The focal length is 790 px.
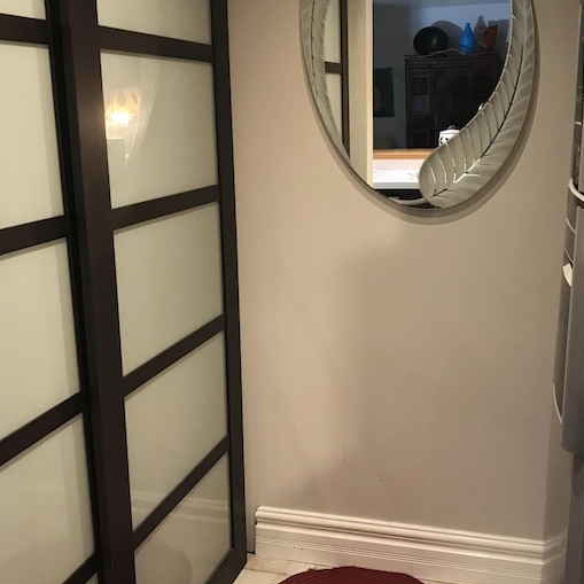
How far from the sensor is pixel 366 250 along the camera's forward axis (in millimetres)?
2136

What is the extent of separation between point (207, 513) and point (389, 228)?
912 millimetres

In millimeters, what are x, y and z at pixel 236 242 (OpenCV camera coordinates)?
(-156, -140, 2244)

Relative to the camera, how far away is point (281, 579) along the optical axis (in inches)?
90.8

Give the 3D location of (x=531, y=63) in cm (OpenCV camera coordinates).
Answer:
(58, -55, 188)

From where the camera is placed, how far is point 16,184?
1.36 meters

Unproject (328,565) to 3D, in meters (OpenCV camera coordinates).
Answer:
(0.11, 0.81, 2.36)

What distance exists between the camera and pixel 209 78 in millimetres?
2048

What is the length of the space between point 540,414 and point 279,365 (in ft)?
2.42

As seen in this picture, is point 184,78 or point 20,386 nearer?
point 20,386

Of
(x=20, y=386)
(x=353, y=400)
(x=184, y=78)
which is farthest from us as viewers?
(x=353, y=400)

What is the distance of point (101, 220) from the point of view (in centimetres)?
155

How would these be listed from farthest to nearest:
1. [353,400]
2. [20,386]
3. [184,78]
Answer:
[353,400], [184,78], [20,386]

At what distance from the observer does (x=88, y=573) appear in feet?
5.36

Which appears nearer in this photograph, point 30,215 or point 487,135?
point 30,215

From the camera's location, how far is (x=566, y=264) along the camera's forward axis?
1432 millimetres

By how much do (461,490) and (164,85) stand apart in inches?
53.3

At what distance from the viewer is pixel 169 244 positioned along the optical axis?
1.87m

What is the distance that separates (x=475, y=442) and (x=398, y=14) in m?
1.16

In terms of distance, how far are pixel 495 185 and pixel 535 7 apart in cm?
43

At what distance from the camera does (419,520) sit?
2289 millimetres

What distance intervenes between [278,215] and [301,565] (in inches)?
41.2

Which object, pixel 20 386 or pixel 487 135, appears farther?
pixel 487 135
